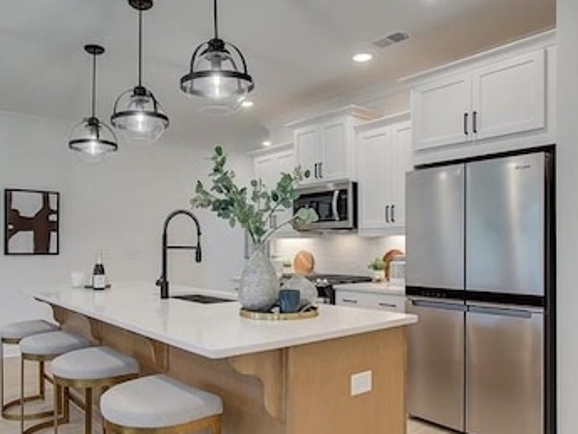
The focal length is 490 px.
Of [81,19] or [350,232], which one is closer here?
[81,19]

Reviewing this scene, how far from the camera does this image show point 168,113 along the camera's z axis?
5.37 meters

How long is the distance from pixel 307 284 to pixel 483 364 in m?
1.51

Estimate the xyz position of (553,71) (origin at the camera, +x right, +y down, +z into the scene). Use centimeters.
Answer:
(149, -82, 298)

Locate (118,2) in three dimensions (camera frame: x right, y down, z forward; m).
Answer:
(-1.05, -1.30, 2.99)

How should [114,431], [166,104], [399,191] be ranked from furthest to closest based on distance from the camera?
[166,104]
[399,191]
[114,431]

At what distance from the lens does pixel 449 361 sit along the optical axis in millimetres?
3218

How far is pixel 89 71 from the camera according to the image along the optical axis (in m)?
4.08

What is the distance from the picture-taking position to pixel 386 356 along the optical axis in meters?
2.16

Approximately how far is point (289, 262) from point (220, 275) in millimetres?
1871

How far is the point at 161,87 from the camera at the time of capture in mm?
4567

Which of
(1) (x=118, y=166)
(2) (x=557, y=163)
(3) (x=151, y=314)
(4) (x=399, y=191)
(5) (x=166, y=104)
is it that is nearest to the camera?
(3) (x=151, y=314)

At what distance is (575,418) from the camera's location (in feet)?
8.90

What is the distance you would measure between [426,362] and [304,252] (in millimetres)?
2394

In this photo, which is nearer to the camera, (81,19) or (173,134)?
(81,19)

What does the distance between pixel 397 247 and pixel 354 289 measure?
37.8 inches

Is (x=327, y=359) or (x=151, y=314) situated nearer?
(x=327, y=359)

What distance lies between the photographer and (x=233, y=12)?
10.4 feet

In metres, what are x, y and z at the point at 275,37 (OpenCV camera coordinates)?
(-0.11, -1.27, 3.58)

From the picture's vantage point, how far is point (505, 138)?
3173mm

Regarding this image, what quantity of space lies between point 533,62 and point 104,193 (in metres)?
4.80

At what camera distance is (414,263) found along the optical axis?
347 centimetres

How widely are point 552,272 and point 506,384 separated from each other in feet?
2.32
